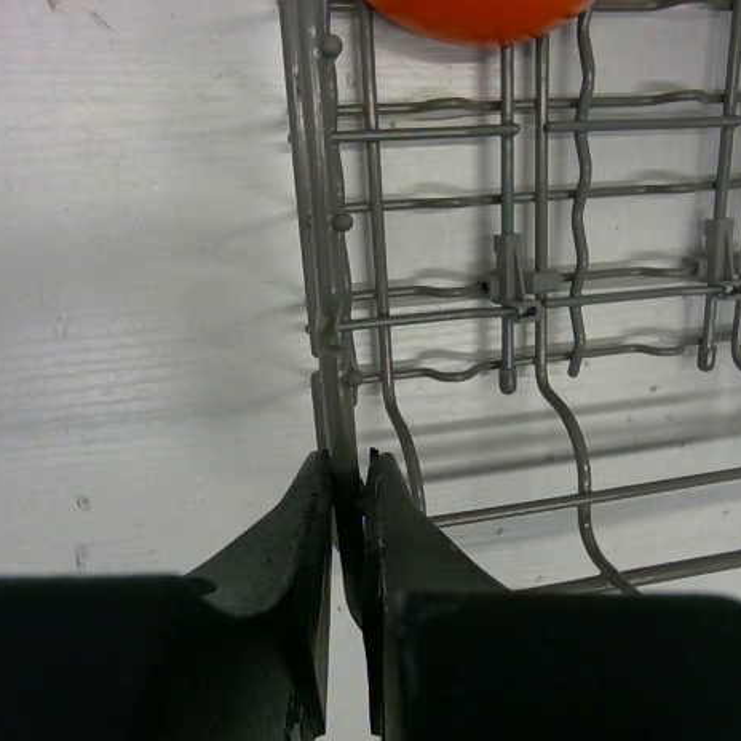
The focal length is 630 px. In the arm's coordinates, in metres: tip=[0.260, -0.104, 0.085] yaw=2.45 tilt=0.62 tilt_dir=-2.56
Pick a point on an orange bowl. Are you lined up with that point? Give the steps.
Orange bowl: pixel (494, 24)
Where the gripper would land if lowered vertically: (351, 490)
Offset right in the image ≈ 0.052 m
Offset up in the image ≈ 0.119 m
Image right, in the arm's axes = (cos(yaw), sin(yaw)) = (cos(2.45), sin(2.45)) = (-0.770, 0.638)
Image up, in the arm's axes = (-sin(yaw), cos(yaw)) = (-0.638, -0.770)
Move = offset right × image right + offset up × image up = 0.052 × (-0.770, 0.638) + 0.119 × (-0.638, -0.770) = (-0.116, -0.058) m
New position = tip + move = (0.260, -0.104) + (-0.116, -0.058) = (0.144, -0.162) m
Length of the move = √((-0.116)² + (-0.058)²) = 0.130 m
Lined up (within 0.02 m)? 0.130 ≥ 0.02, so no
